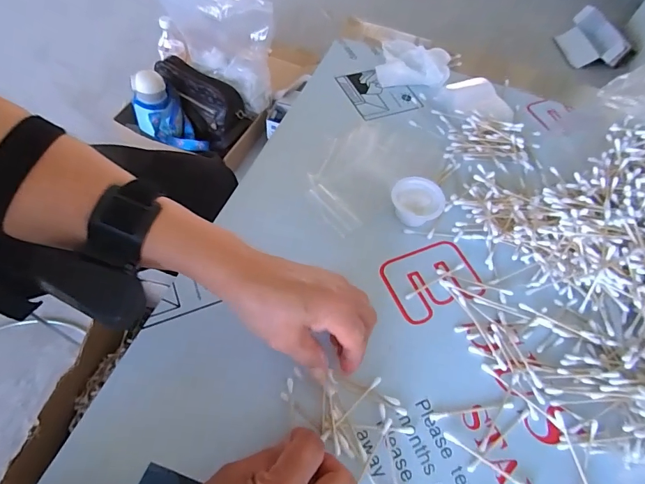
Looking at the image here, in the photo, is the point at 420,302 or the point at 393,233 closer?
the point at 420,302

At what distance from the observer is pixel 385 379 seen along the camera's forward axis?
1.088 feet

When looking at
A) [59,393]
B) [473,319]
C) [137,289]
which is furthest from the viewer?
[59,393]

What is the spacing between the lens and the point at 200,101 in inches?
38.26

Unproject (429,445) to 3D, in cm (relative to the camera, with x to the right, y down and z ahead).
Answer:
(8.5, 16.1, 31.0)

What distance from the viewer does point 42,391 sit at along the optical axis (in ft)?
2.390

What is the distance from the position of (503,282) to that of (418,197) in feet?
0.393

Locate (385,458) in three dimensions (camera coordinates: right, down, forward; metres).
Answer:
(0.049, 0.167, 0.303)

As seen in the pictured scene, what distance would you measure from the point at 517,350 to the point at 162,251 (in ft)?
1.017

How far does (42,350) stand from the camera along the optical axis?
0.761 meters

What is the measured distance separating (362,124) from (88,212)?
338 millimetres

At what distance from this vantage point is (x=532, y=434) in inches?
12.54

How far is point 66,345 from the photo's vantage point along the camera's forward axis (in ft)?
2.537

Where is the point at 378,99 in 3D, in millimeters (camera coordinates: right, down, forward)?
(75, -191, 527)

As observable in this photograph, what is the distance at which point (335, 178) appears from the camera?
444mm

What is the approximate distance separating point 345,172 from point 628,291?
297 mm

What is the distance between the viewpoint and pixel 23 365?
0.744 metres

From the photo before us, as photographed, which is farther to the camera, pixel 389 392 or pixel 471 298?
pixel 471 298

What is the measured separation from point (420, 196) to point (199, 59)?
2.796ft

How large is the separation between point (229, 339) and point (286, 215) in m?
0.139

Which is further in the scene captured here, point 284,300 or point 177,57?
point 177,57

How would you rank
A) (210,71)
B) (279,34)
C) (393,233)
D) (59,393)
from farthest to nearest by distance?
(279,34)
(210,71)
(59,393)
(393,233)

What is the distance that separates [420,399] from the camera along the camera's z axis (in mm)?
327
